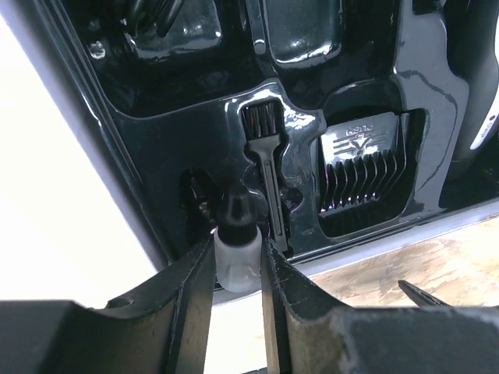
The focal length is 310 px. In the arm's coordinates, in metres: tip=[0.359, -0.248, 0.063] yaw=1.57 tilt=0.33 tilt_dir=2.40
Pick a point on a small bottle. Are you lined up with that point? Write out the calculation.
Small bottle: pixel (238, 235)
Spot straight below the gripper: (237, 239)
Error right in the image ≈ -0.003 m
Error up in the image ≈ 0.020 m
Image right, in the arm's axes = (cos(yaw), sin(yaw)) = (cos(1.57), sin(1.57)) = (0.001, 1.000)
Image up, in the arm's axes = (-sin(yaw), cos(yaw)) = (-1.000, 0.001)
Move = error right · image right + error up · image up = -0.003 · (0.001, 1.000) + 0.020 · (-1.000, 0.001) = (-0.020, -0.003) m
Target = tip + move = (0.359, -0.248) + (-0.020, -0.003) = (0.339, -0.251) m
Length of the move = √((-0.020)² + (-0.003)²) = 0.02022 m
Lined up (within 0.02 m)? 0.02022 ≥ 0.02, so no
